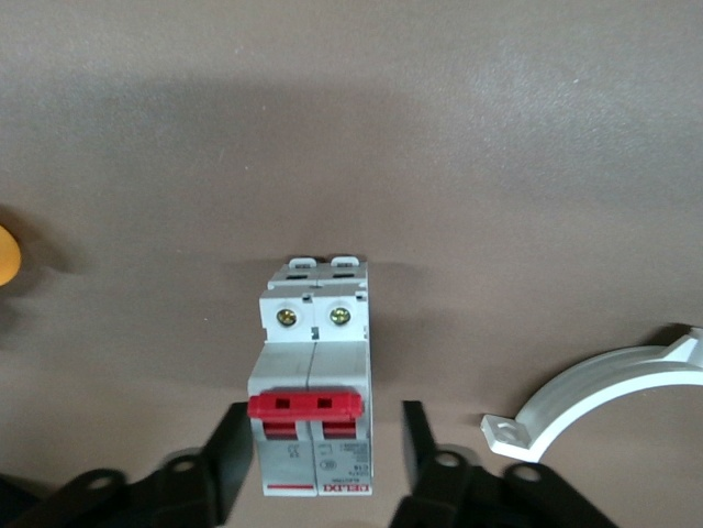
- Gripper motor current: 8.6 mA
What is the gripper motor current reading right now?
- The gripper motor current reads 8.6 mA.
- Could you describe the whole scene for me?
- A white two-pole circuit breaker with a red switch lever sits on a plain grey-brown surface, between two black gripper fingers reaching in from the bottom. A white curved piece lies to the right, and part of a rounded yellow-orange object shows at the left edge.
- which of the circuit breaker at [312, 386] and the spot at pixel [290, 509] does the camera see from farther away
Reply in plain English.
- Of the circuit breaker at [312, 386] and the spot at pixel [290, 509], the camera is farther from the spot at pixel [290, 509].
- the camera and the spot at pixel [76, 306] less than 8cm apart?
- No.
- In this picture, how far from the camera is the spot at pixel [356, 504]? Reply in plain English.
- The depth of the spot at pixel [356, 504] is 21.8cm.
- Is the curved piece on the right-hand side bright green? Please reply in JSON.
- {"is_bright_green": false, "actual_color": "white"}
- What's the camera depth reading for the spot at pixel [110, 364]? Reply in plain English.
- The spot at pixel [110, 364] is at a depth of 19.4cm.
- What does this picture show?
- It shows a robot gripper's black fingers on either side of a white circuit breaker with a red lever, with a white arched part and a bit of a yellow-orange object nearby.
